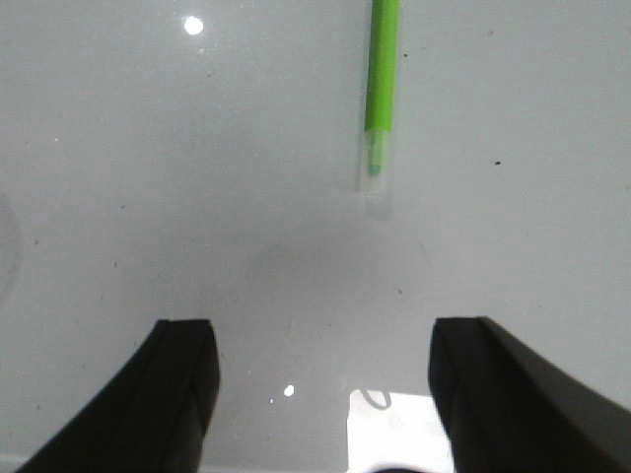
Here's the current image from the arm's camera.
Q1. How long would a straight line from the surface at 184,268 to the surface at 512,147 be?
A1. Roughly 205 millimeters.

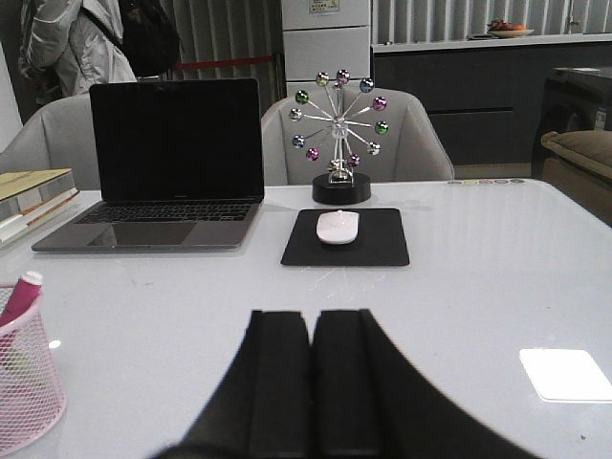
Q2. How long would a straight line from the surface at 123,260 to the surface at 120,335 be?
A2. Roughly 186 millimeters.

